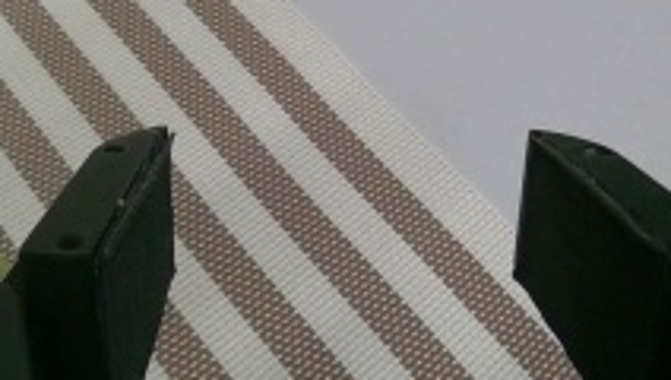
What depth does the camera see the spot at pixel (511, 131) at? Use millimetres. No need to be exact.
203
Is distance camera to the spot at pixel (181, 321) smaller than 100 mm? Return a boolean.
False
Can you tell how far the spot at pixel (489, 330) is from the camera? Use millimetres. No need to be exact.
180
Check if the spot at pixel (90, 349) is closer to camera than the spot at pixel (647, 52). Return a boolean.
True
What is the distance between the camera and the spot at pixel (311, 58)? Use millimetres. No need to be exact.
203
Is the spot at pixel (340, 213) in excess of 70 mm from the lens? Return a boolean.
True
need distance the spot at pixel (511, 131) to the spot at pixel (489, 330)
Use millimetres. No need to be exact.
59
